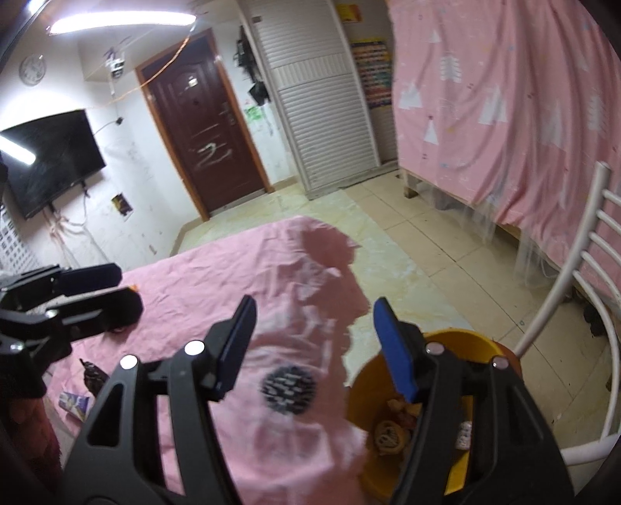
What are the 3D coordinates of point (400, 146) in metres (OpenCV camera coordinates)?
(0.605, -0.692, 1.508)

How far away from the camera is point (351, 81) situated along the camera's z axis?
1.680 metres

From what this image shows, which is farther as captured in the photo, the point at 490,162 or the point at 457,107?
the point at 457,107

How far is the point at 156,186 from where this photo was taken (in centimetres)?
221.4

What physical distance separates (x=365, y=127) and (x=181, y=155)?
194.6cm

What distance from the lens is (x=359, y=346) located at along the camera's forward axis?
3.151ft

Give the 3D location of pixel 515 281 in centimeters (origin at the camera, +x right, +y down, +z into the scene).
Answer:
(101.4, 18.6, 88.2)

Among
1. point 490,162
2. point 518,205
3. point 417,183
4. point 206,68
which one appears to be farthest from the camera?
point 206,68

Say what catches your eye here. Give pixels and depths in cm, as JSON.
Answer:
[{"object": "yellow plastic bucket", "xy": [458, 342], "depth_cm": 26.4}]

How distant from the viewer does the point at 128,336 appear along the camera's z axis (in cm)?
26.5

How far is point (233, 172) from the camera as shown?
2482 mm

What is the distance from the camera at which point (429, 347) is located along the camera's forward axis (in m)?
0.075

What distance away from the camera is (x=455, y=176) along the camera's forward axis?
1127 mm

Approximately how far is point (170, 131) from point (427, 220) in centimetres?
261.0

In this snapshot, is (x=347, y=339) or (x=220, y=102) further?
(x=220, y=102)

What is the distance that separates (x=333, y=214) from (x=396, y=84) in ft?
3.636

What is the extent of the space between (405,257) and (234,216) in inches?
71.71

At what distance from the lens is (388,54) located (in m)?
1.619
